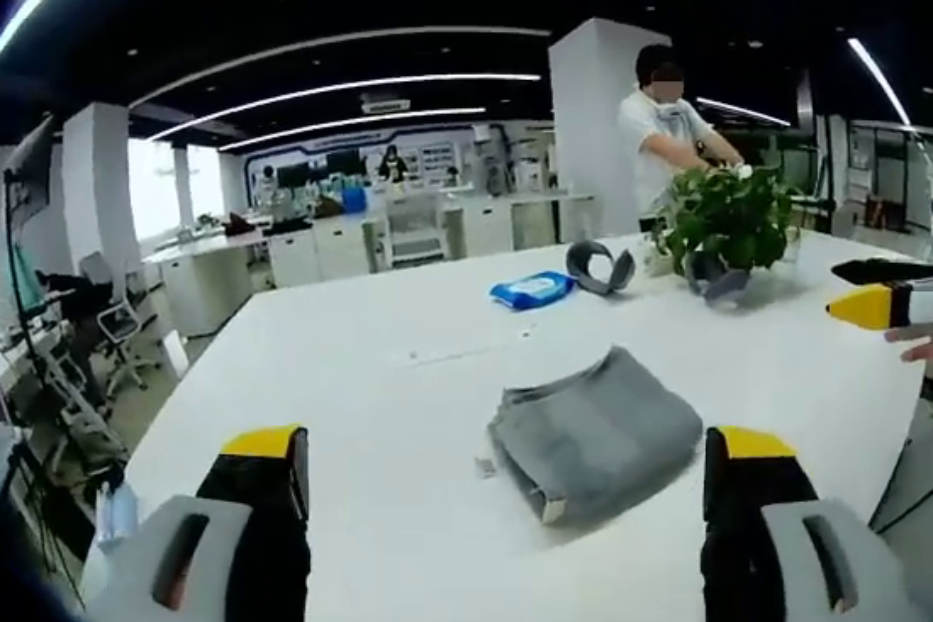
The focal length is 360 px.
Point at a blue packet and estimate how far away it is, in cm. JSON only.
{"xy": [541, 288], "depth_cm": 79.1}
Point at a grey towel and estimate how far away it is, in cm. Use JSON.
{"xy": [591, 441], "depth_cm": 31.7}
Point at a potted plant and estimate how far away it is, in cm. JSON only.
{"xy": [723, 227], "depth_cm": 71.4}
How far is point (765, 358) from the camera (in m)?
0.464
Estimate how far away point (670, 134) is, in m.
1.537
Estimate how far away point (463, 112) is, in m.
5.631
